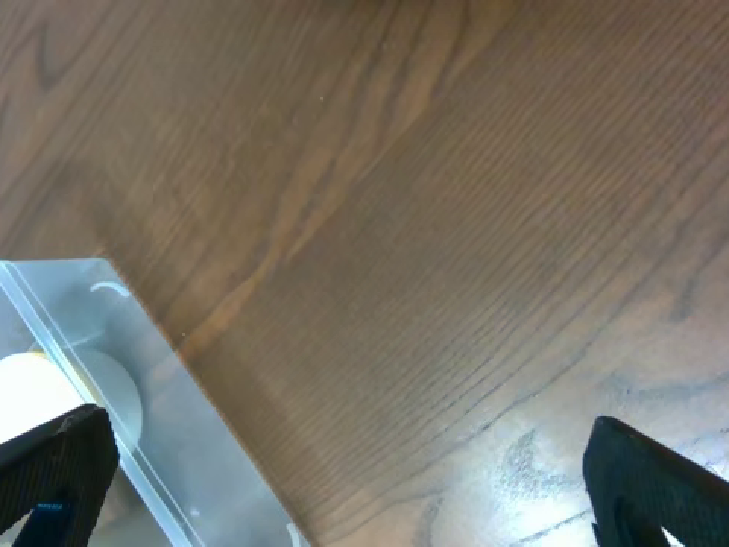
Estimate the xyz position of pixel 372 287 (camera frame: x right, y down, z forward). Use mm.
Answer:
(5, 9, 317)

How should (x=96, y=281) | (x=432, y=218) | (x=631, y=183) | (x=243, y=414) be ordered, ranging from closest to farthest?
(x=631, y=183) < (x=432, y=218) < (x=243, y=414) < (x=96, y=281)

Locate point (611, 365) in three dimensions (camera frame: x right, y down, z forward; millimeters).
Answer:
(136, 51, 276)

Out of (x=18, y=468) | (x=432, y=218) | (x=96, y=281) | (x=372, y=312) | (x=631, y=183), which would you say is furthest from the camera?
(x=96, y=281)

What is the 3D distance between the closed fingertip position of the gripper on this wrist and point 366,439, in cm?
24.9

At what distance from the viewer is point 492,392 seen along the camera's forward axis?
0.300m

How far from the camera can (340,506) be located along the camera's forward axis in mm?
345

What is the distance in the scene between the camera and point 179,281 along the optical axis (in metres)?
0.368

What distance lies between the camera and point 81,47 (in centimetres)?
37.1

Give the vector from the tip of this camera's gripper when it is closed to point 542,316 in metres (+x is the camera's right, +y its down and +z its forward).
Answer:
(0.106, -0.010, 0.190)

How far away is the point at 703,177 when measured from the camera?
0.251 metres

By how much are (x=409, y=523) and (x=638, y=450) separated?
28.6 cm

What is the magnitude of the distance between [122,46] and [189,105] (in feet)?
0.251

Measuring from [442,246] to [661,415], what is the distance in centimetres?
14.9

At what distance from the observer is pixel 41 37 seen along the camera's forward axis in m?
0.383

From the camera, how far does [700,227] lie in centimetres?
25.4

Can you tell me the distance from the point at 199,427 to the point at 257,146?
21.7cm

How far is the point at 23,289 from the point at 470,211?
27.8cm

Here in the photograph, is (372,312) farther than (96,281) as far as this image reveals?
No

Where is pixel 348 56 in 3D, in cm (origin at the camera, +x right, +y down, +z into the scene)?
(-1.0, -13.4, 30.3)

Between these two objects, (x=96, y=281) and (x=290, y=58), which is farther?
(x=96, y=281)

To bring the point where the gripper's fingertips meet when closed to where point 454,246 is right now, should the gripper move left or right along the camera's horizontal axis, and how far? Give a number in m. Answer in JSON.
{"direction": "right", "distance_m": 0.058}

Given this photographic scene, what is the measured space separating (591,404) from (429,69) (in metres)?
0.213

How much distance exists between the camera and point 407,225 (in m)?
0.304

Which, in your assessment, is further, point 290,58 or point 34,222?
point 34,222

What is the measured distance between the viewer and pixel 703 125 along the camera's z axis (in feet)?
0.816

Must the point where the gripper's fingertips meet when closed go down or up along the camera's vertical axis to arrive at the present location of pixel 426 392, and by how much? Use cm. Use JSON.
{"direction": "down", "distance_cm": 4.1}
